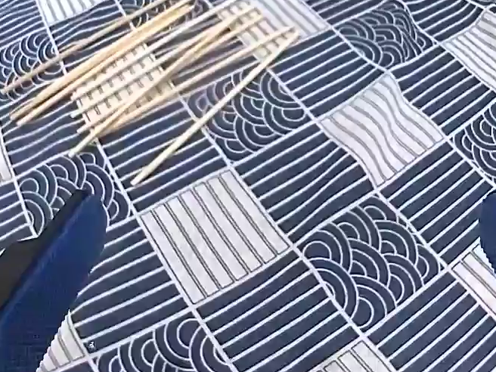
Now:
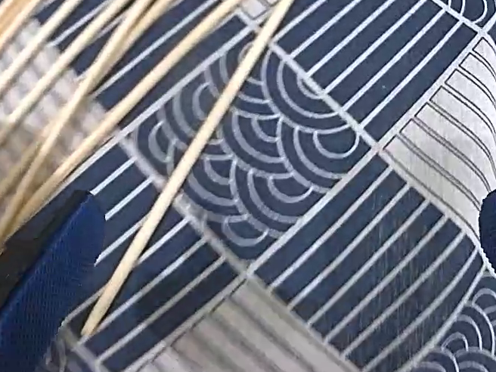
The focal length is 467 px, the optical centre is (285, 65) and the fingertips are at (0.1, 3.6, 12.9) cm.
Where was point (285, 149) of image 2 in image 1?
[265, 114]
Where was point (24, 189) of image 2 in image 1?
[120, 113]
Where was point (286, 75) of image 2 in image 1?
[272, 83]
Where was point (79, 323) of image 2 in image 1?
[126, 181]
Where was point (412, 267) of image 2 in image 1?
[323, 179]
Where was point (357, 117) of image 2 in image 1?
[307, 105]
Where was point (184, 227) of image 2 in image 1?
[202, 141]
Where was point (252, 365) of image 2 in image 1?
[221, 217]
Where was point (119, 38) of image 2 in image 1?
[188, 56]
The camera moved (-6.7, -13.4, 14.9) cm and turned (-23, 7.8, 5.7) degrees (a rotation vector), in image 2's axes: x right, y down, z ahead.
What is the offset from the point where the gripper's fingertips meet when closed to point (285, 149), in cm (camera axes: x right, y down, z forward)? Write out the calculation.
In image 1: (265, 114)
Lens distortion: small
Corrected for the turn = (265, 114) rotated by (23, -7.8, -5.7) degrees = (193, -73)
Shift in y = -73 - 149 = -222 px
Pixels from centre = -73 - 65 = -138 px
Depth = (focal length * move down - pixels from centre * move ahead) / shift = (467 * (-13.4) - (-138) * 14.9) / (-222) = (-6257.8 - (-2056.2)) / (-222) = -4201.6 / (-222) = 18.9 cm
Right of the camera = (x - centre x) * depth / focal length = (285 - 285) * 18.9 / 467 = 0.0 cm
Down from the camera = (y - centre y) * depth / focal length = (149 - 65) * 18.9 / 467 = 3.4 cm
Offset = (right, down, depth) - fingertips = (0.0, 3.4, 18.9) - (0.1, 3.6, 12.9) = (-0.1, -0.2, 6.0) cm
Would the fingertips close on that exact spot? no
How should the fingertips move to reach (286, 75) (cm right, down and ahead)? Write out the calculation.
In image 1: (272, 83)
Lens distortion: small
Corrected for the turn = (272, 83) rotated by (23, -7.8, -5.7) degrees = (196, -109)
Shift in y = -109 - 75 = -184 px
Pixels from centre = -109 - 65 = -174 px
Depth = (focal length * move down - pixels from centre * move ahead) / shift = (467 * (-13.4) - (-174) * 14.9) / (-184) = (-6257.8 - (-2592.6)) / (-184) = -3665.2 / (-184) = 19.9 cm
Right of the camera = (x - centre x) * depth / focal length = (286 - 285) * 19.9 / 467 = 0.0 cm
Down from the camera = (y - centre y) * depth / focal length = (75 - 65) * 19.9 / 467 = 0.4 cm
Offset = (right, down, depth) - fingertips = (0.0, 0.4, 19.9) - (0.1, 3.6, 12.9) = (-0.1, -3.2, 7.0) cm
Would the fingertips close on that exact spot? no
